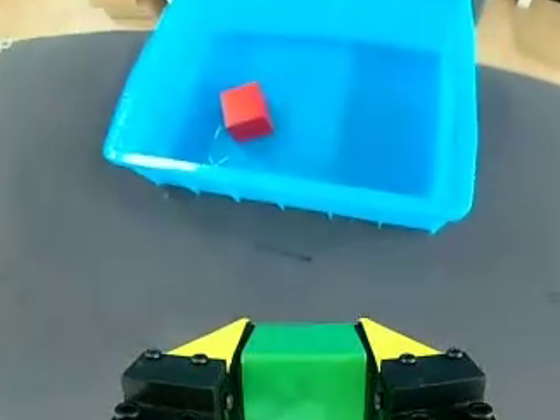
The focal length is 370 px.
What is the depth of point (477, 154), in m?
0.254
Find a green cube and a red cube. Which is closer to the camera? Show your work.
Green cube: pixel (301, 384), depth ~ 8.7 cm
Red cube: pixel (242, 108), depth ~ 24.8 cm
Comparison: 8.7 < 24.8
Answer: green cube
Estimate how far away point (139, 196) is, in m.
0.270
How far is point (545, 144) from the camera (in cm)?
25.1
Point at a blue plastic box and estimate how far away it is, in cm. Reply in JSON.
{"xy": [382, 163], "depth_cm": 25.7}
